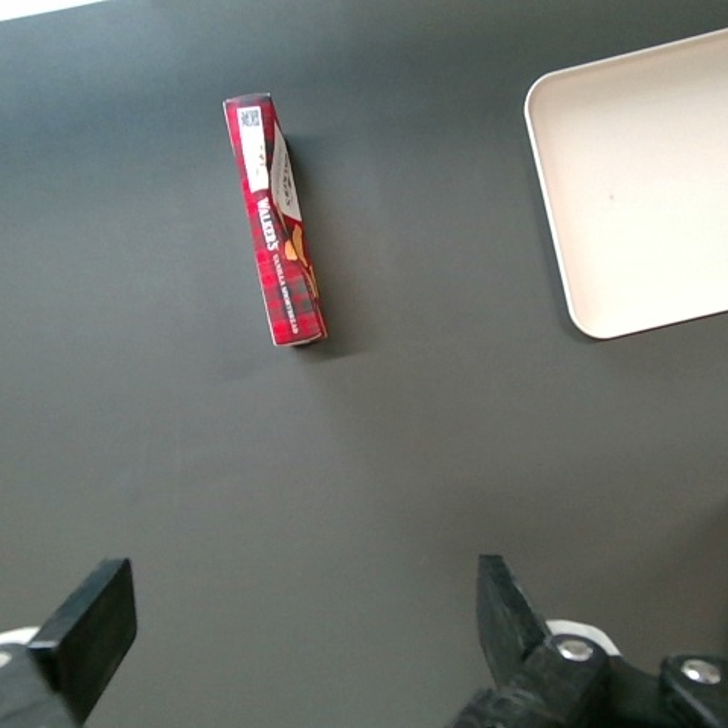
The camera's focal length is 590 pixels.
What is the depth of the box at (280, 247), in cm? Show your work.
Physical span ≈ 21.5 cm
Opposite edges: (249, 96), (301, 344)
Span in pixels = √((301 - 249)² + (344 - 96)²) = 253 px
Distance = focal length × physical span / span in pixels = 590 × 21.5 / 253 = 50.1 cm
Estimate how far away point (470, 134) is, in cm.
58.7
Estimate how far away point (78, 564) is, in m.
0.610
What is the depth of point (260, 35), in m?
0.594
